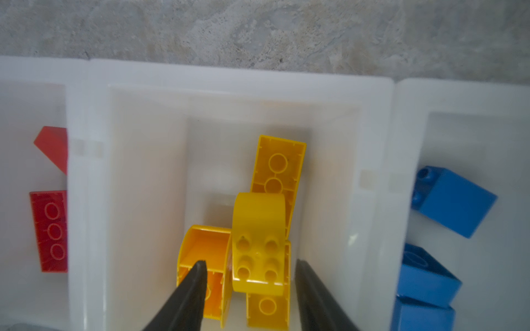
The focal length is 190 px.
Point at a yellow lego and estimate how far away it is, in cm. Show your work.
Position in the image: (280, 153)
Opposite edges: (252, 182), (297, 191)
Size in the image = sqrt((297 - 252)**2 + (191 - 182)**2) = 46 px
True size ~ 3.1 cm
Depth = focal length * true size / size in the image = 190 * 3.1 / 46 = 12.8 cm
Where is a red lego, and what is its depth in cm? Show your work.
Position in the image: (48, 202)
Opposite edges: (47, 191), (51, 272)
Size in the image = sqrt((51 - 47)**2 + (272 - 191)**2) = 81 px
True size ~ 6.4 cm
Depth = focal length * true size / size in the image = 190 * 6.4 / 81 = 15.0 cm
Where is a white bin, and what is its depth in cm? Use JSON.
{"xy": [185, 173], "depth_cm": 15.5}
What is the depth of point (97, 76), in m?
0.077
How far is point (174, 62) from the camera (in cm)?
15.2
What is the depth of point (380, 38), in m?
0.135
